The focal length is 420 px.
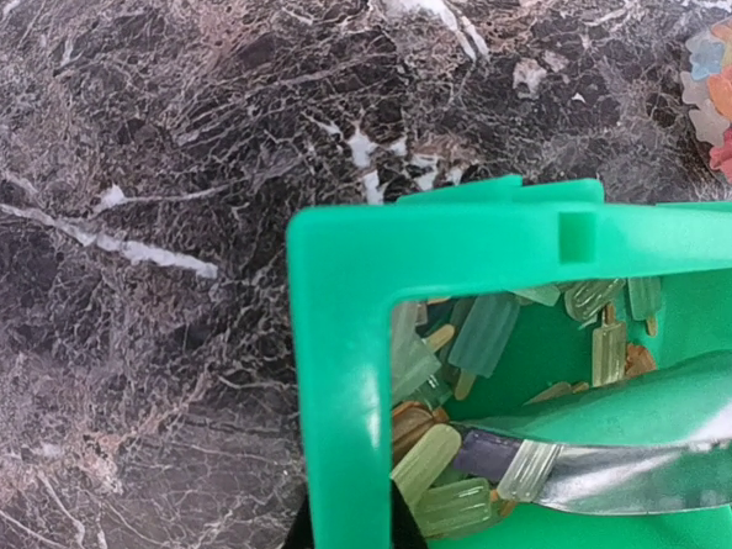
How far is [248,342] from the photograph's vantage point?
127mm

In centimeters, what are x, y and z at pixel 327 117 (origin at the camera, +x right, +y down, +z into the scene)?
(-1.1, -4.7, 12.2)

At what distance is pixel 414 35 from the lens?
12.2 centimetres

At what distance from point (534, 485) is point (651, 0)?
0.206m

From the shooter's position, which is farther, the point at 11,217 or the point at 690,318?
the point at 690,318

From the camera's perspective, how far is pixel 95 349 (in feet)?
0.388

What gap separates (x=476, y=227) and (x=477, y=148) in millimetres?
94

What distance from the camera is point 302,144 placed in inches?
4.78

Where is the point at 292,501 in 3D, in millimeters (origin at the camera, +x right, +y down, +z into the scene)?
(-26, 82, 136)

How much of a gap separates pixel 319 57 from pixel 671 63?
0.157m

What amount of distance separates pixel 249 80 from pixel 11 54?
0.094 m

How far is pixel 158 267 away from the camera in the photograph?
0.119m

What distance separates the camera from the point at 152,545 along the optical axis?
0.130m

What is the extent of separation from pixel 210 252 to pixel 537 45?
13.4 cm

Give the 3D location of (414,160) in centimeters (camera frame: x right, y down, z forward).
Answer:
(1.5, -3.5, 12.8)

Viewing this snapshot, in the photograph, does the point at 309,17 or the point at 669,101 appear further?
the point at 669,101

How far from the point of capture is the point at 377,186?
12.7 centimetres

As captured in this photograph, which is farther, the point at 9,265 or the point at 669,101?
the point at 669,101

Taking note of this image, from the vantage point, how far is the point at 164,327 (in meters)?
0.121

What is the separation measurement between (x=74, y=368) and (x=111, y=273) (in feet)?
0.123

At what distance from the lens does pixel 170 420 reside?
125mm
